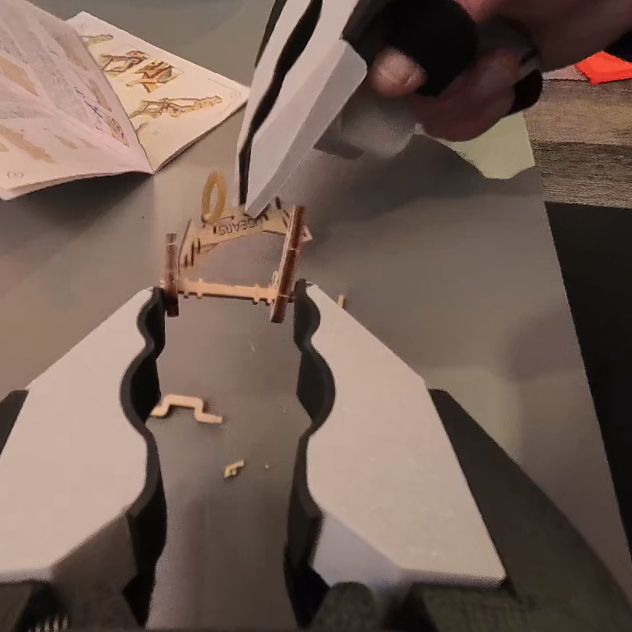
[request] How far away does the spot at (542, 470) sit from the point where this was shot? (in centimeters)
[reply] 18.9 cm
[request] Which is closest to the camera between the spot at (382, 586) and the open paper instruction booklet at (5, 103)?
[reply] the spot at (382, 586)
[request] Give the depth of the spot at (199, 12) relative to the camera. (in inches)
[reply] 13.7 in
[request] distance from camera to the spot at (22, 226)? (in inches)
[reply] 8.8 in
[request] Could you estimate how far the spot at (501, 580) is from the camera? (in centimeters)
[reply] 6.5 cm
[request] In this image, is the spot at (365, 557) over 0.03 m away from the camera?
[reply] yes
